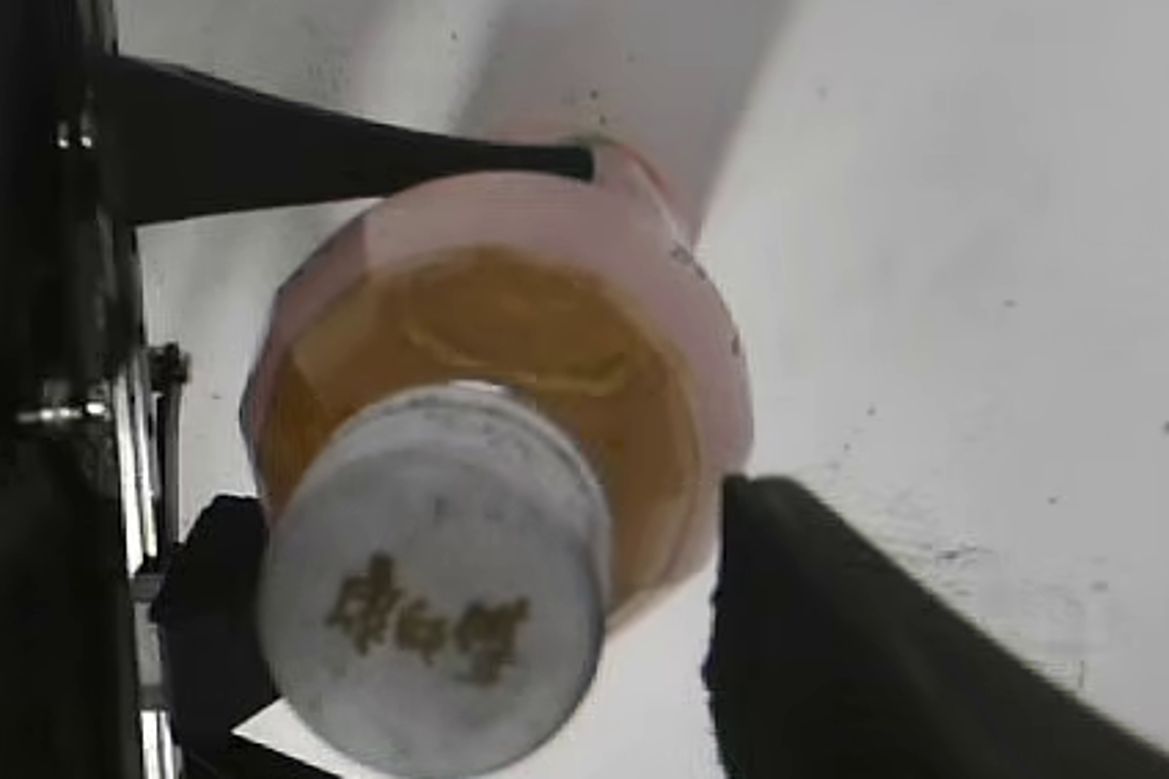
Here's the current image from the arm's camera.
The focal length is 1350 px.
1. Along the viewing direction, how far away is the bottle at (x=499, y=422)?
0.121 m
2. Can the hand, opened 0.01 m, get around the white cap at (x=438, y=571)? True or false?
false
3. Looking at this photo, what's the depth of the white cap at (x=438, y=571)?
0.112 m
